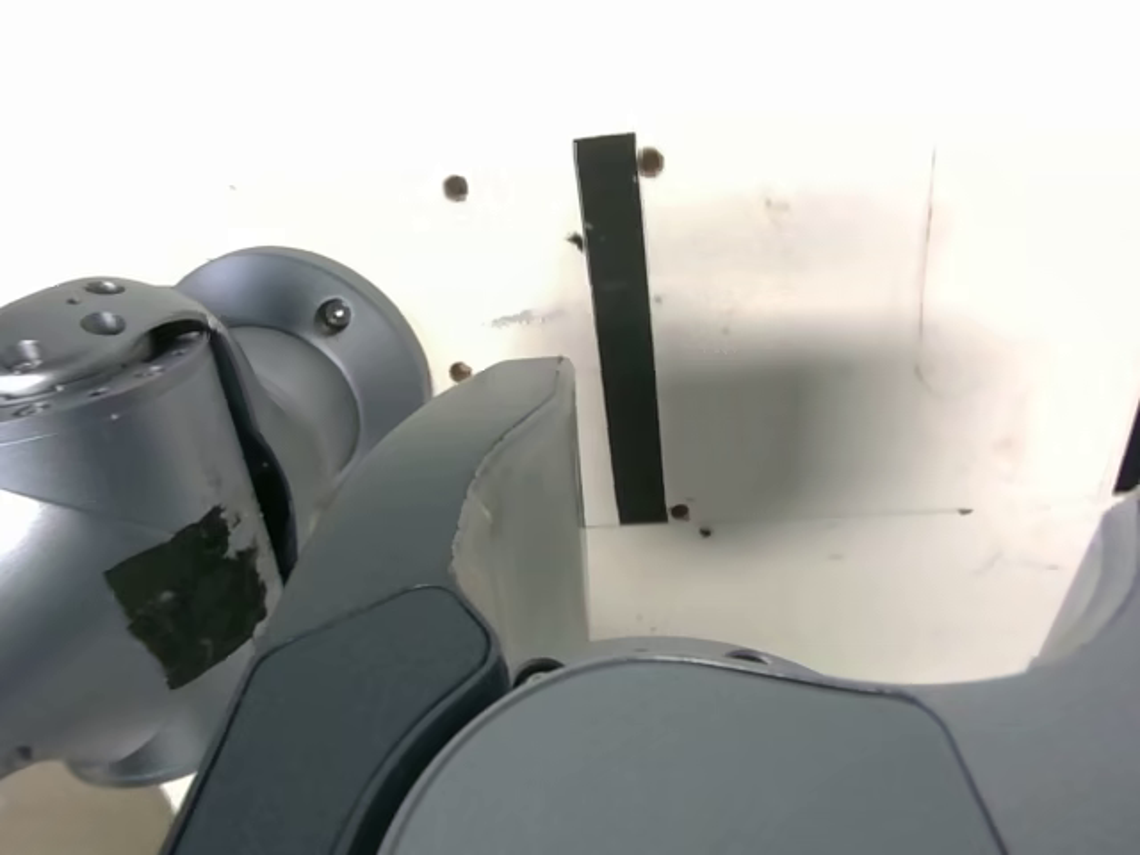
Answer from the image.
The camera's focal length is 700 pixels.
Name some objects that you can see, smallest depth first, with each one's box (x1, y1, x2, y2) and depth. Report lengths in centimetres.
1. black tape strip: [105, 508, 267, 689], 17.2 cm
2. black tape strip: [575, 134, 668, 524], 22.7 cm
3. black tape strip: [1113, 408, 1140, 493], 25.9 cm

